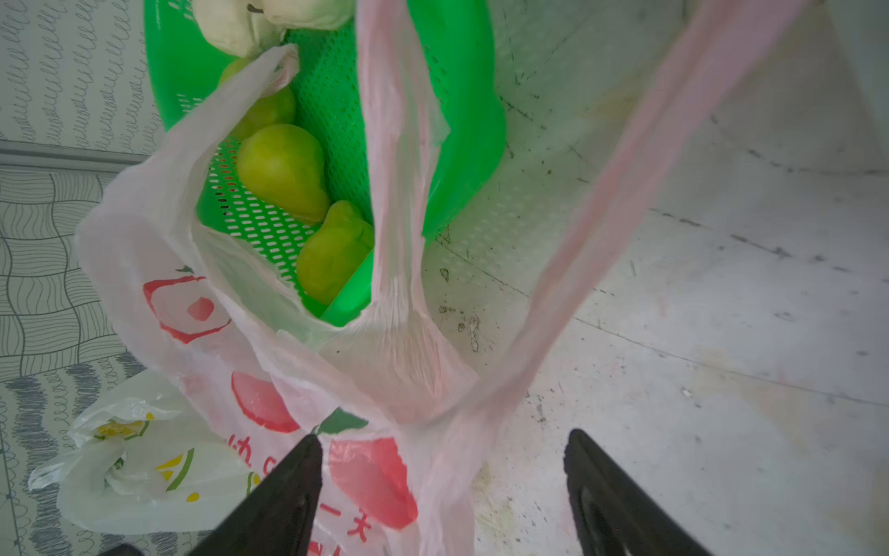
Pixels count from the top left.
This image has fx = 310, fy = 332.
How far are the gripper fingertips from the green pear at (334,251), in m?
0.159 m
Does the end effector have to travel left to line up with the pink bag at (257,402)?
yes
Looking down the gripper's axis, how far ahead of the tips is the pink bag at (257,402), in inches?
2.3 in
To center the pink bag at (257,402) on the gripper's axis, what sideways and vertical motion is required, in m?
left 0.102 m / down 0.048 m
